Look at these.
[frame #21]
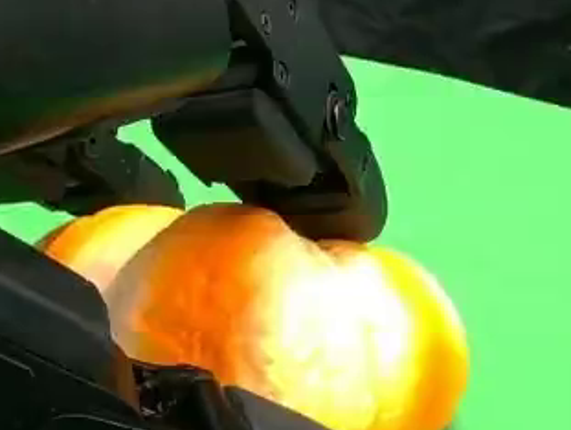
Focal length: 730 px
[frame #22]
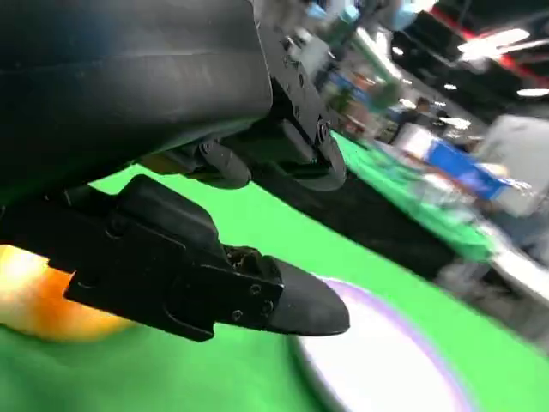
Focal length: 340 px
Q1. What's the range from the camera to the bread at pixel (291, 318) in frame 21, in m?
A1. 0.125

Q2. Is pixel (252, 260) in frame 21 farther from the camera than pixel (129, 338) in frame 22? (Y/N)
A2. N

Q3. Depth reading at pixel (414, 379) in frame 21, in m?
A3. 0.144

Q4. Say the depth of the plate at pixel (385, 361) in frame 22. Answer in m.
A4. 0.335

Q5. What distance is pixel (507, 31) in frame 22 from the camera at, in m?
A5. 4.452

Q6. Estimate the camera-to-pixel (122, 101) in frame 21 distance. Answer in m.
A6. 0.080

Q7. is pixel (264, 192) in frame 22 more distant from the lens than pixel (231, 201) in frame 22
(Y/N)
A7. Y

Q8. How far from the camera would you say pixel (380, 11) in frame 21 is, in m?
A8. 0.886

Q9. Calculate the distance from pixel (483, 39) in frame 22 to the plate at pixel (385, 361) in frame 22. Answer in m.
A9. 5.911

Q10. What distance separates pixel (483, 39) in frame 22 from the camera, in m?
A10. 4.821

